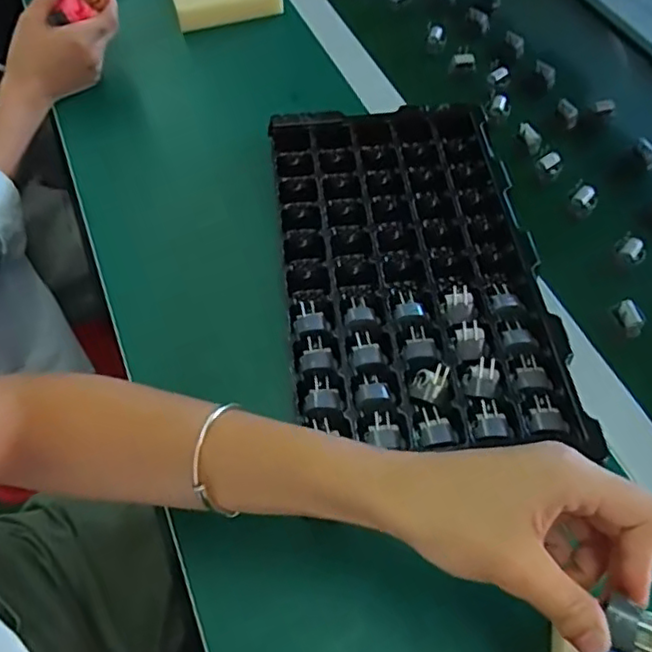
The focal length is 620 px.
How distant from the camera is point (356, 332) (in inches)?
18.22

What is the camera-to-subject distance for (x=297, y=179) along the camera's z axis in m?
0.564

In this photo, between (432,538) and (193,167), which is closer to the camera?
(432,538)

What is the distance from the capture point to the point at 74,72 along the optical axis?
62.9cm

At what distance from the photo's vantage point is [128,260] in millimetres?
745

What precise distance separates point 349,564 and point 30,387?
0.221 metres

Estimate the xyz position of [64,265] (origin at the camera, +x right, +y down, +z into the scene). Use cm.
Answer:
(-31.2, -7.2, 74.2)

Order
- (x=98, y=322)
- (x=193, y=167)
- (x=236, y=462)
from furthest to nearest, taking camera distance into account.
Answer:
1. (x=98, y=322)
2. (x=193, y=167)
3. (x=236, y=462)

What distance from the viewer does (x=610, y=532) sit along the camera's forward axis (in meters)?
0.299

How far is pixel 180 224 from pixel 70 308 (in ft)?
0.614

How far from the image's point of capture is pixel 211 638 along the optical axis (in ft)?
1.229

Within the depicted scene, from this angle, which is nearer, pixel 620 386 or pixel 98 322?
pixel 620 386

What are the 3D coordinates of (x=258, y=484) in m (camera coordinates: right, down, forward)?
(-0.035, 0.082, 0.324)

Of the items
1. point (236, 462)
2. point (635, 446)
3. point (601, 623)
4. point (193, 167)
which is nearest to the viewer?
point (601, 623)

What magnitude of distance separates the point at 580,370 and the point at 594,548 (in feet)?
0.734

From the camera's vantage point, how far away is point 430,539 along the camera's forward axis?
0.919 feet

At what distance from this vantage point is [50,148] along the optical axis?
0.766 metres

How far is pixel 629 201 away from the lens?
560 mm

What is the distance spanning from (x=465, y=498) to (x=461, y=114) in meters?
0.411

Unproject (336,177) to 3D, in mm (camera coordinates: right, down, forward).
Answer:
(10, -135, 565)

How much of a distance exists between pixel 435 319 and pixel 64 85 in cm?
45.7

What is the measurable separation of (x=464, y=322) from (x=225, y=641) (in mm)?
268

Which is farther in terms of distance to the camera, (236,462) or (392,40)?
(392,40)
